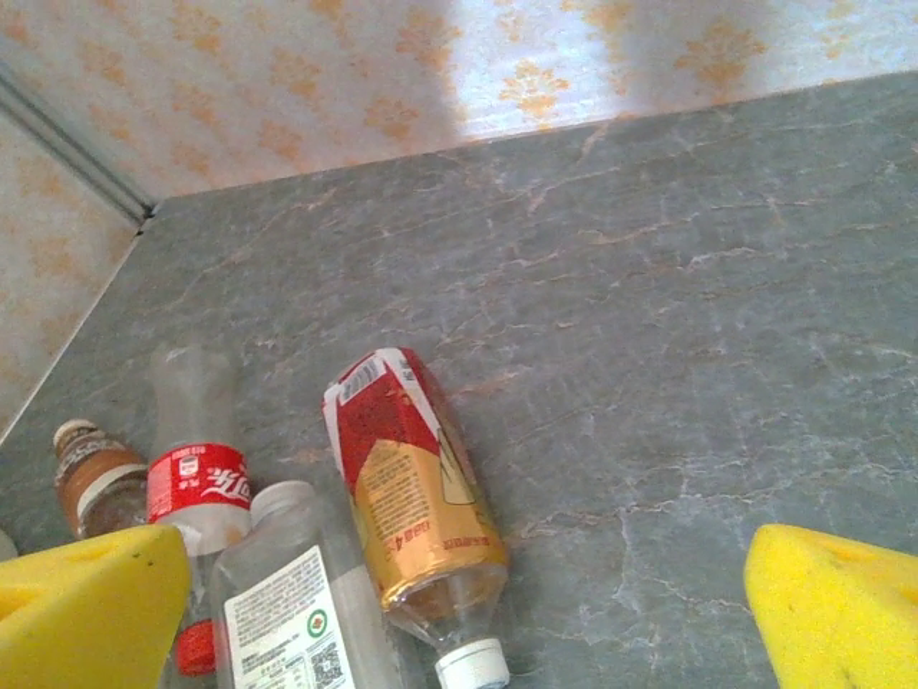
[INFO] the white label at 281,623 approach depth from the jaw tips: 0.12 m
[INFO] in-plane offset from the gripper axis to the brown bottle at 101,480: 0.24 m to the left, 0.17 m down
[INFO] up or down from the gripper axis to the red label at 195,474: down
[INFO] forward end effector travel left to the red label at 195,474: 0.21 m
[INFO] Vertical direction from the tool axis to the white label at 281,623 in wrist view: down
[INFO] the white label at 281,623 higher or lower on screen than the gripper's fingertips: lower
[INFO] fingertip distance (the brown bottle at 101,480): 0.37 m
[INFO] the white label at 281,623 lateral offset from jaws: 0.09 m to the left
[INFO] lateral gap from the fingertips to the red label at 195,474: 0.17 m to the left
